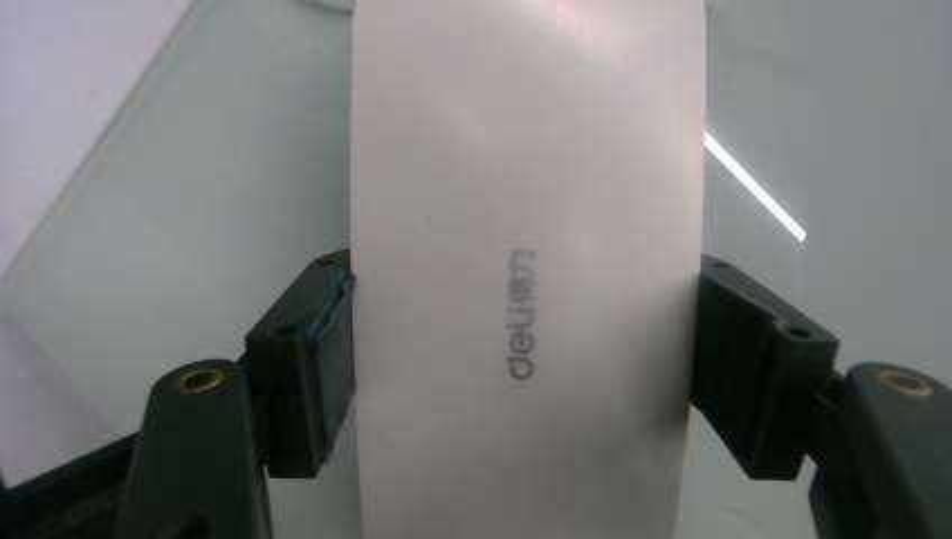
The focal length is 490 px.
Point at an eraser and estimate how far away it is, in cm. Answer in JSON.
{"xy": [528, 270], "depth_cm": 8.7}
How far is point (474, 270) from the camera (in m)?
0.087
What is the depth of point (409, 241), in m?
0.088
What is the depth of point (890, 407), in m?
0.060
